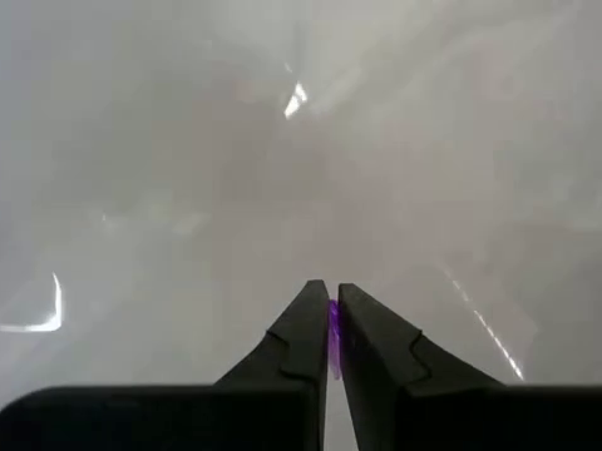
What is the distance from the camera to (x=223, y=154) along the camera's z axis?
0.168 metres

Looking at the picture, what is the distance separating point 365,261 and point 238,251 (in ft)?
0.204

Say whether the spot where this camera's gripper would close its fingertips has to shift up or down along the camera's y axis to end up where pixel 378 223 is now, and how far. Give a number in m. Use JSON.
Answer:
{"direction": "up", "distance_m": 0.021}

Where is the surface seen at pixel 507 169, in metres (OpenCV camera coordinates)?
(0.103, -0.028, 0.203)

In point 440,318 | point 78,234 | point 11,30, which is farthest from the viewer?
point 440,318

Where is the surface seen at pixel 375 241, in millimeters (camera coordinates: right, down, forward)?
(36, 8, 198)

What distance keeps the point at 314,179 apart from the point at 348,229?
30 mm

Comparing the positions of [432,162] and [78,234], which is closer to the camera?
[78,234]

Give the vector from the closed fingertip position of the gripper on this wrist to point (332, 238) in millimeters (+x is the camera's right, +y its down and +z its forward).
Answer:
(6, -14, 83)

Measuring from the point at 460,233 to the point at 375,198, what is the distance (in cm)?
5.3

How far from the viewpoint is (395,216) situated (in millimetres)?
196

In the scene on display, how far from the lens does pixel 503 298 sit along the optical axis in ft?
0.751

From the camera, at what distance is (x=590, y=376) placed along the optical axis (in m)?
0.268

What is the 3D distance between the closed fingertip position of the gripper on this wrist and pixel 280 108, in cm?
9.2

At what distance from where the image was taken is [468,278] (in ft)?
0.716

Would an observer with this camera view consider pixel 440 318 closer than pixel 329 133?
No

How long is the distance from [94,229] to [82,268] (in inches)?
0.72

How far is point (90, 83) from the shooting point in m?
0.148

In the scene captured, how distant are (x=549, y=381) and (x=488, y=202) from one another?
0.461ft

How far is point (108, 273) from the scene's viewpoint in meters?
0.172

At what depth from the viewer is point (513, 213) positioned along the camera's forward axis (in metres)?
0.212

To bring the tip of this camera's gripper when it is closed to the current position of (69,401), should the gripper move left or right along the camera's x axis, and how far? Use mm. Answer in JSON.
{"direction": "left", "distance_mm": 29}

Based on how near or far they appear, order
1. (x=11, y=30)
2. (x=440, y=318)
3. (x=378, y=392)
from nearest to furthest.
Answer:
(x=378, y=392)
(x=11, y=30)
(x=440, y=318)

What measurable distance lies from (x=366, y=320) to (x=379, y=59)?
12.8 centimetres

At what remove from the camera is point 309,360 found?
6.5 centimetres

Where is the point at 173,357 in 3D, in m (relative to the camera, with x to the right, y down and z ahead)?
(-0.061, 0.063, 0.191)
